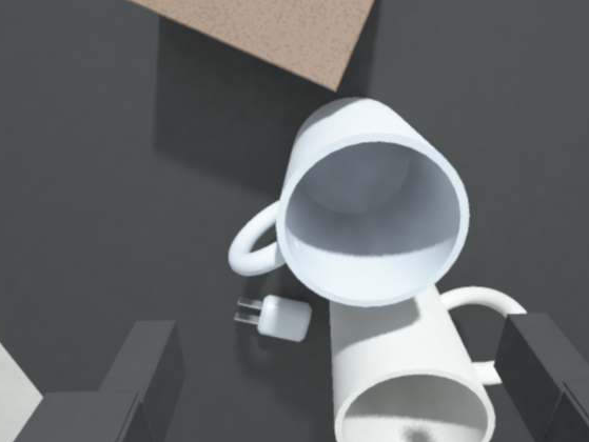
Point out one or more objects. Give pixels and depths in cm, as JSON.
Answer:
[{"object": "mug", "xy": [360, 209], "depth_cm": 24.0}, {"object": "plug", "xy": [278, 317], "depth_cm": 26.0}]

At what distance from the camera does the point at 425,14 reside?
19.9cm

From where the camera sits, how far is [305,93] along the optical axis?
8.59 inches

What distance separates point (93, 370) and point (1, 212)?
0.134 m

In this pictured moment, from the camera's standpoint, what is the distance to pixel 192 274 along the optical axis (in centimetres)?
27.0

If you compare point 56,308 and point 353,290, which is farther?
point 56,308

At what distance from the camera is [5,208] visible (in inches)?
10.15

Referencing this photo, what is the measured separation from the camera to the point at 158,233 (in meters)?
0.259

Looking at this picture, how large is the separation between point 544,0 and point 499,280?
163 millimetres

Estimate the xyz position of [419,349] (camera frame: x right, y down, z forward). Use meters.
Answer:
(0.055, 0.057, 0.174)

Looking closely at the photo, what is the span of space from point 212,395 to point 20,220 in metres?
0.183

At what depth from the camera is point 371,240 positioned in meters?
0.206

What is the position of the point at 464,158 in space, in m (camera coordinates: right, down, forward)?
(0.098, -0.036, 0.227)

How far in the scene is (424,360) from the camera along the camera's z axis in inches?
6.61

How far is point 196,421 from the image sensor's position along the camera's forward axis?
0.328 m

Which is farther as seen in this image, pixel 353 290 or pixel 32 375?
pixel 32 375
